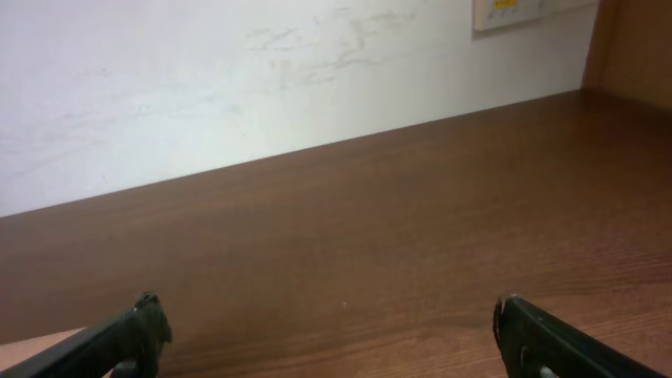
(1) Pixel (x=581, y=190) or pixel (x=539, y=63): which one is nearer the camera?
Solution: pixel (x=581, y=190)
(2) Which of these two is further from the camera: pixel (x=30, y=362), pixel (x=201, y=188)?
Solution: pixel (x=201, y=188)
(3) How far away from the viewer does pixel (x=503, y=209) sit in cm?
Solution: 38.3cm
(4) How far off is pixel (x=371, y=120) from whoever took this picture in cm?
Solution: 62.0cm
